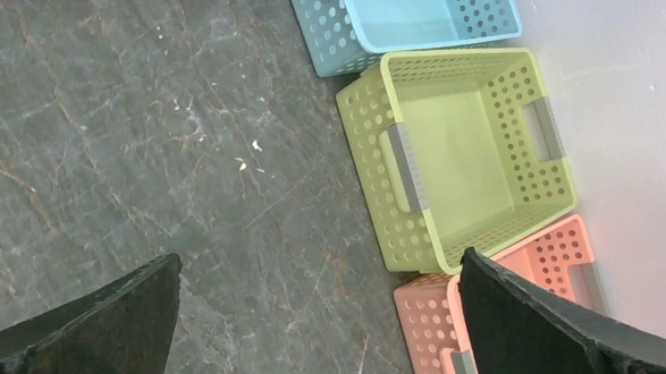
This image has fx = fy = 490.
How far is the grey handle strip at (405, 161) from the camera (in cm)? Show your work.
Actual size: about 7.9 cm
Opposite edges: (394, 123), (420, 210)
Apparent size = sqrt((420 - 394)^2 + (210 - 123)^2) = 91 px
Distance from the camera = focal length * actual size / apparent size = 490 * 7.9 / 91 = 42.5 cm
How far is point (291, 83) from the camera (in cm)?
47.2
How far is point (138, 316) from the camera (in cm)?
11.4
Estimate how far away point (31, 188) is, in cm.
32.2
